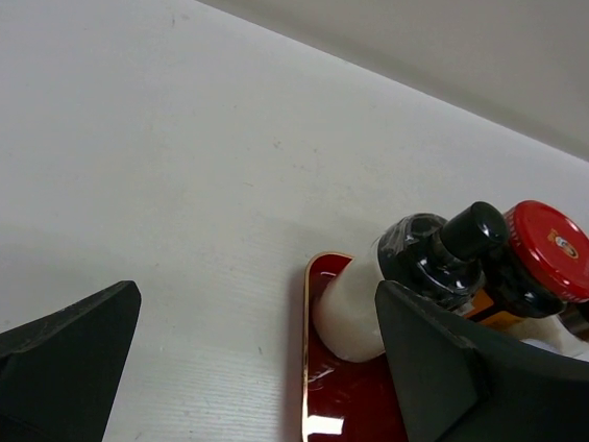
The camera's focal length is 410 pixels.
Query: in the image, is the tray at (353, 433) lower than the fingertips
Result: Yes.
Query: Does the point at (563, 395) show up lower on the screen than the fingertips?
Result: Yes.
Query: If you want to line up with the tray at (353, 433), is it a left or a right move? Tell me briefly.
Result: That's right.
